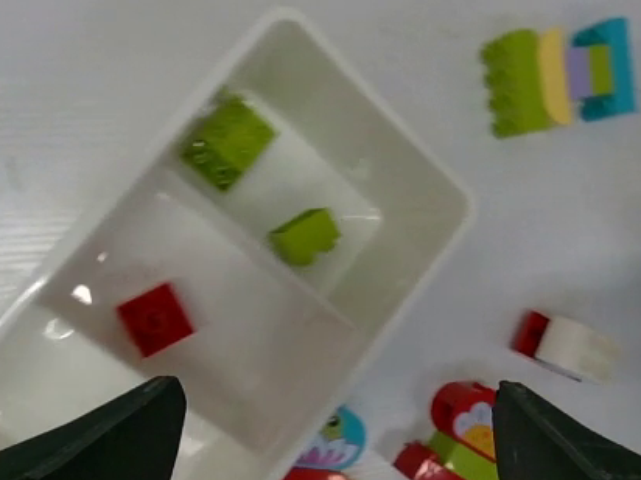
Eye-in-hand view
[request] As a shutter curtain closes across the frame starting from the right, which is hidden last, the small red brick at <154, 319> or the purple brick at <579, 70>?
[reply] the small red brick
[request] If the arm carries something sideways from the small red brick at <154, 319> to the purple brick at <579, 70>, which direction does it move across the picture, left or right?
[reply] right
